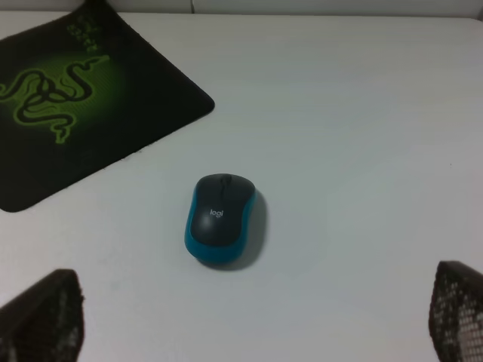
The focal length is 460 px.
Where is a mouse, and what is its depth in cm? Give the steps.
Location: (223, 196)
Opposite edges: (189, 212), (248, 224)
Apparent size = √((248 − 189)² + (224 − 212)²) = 60 px
Actual size ≈ 5.1 cm
Distance from the camera = focal length × actual size ÷ apparent size = 460 × 5.1 ÷ 60 = 39.1 cm
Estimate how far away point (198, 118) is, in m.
0.520
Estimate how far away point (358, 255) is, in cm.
41.1
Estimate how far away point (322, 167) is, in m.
0.476
